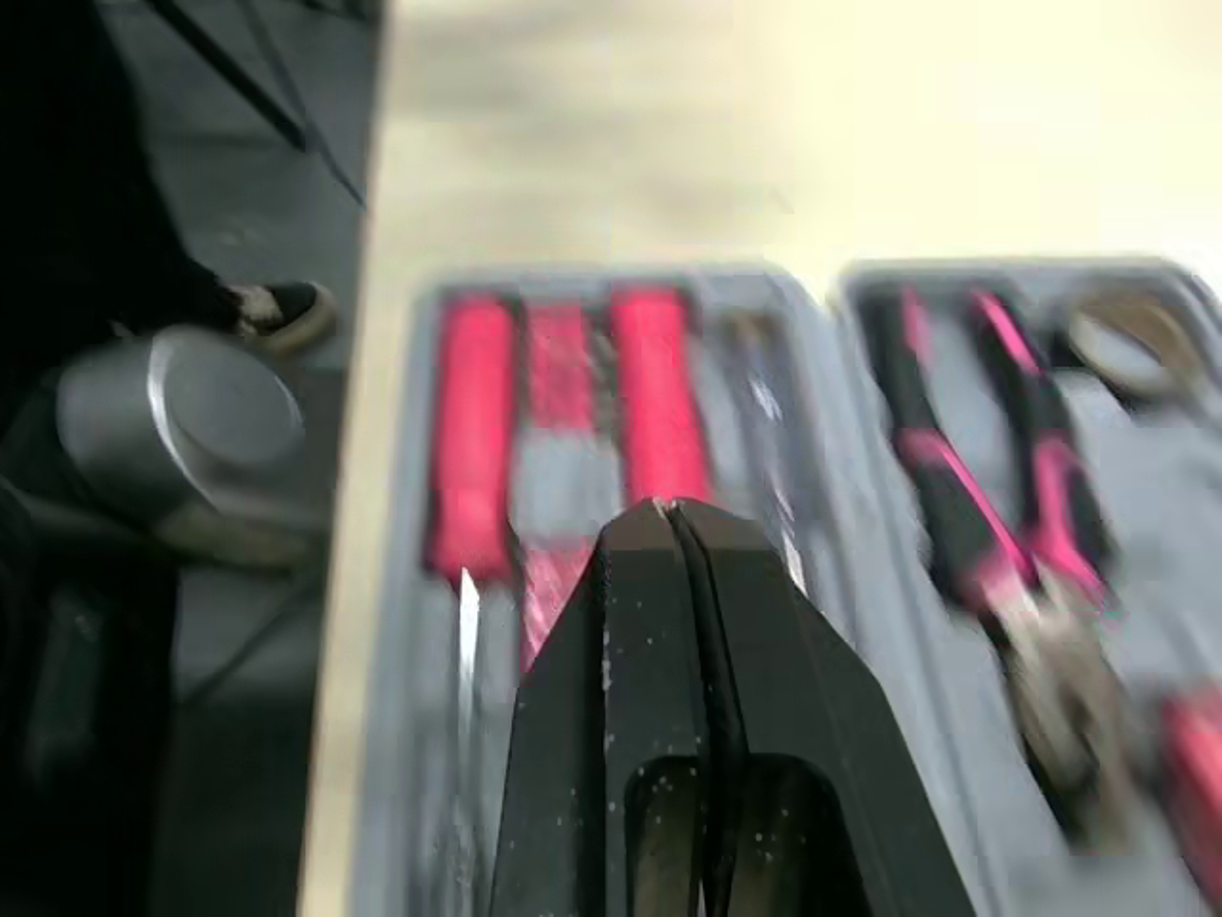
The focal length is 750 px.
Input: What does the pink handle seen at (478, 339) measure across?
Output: 2.0 cm
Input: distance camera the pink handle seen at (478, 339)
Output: 22.0 cm
